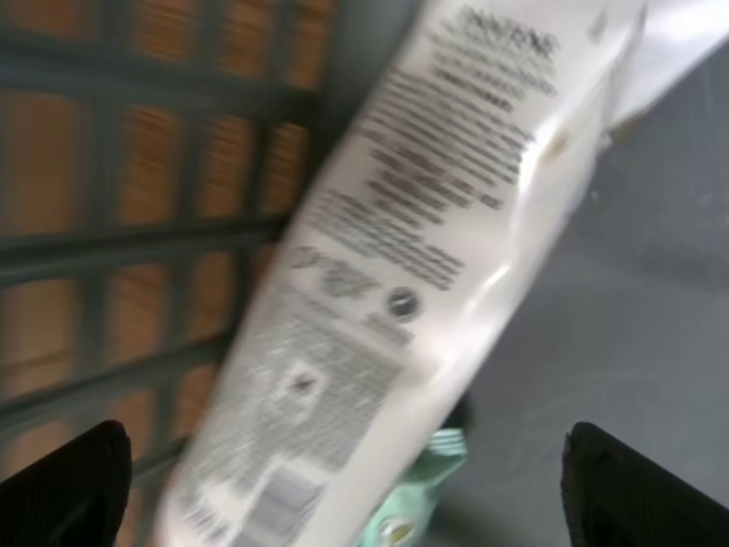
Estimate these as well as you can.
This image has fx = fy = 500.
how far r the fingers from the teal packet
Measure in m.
0.070 m.

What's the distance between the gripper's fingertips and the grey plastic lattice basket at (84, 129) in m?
0.078 m.

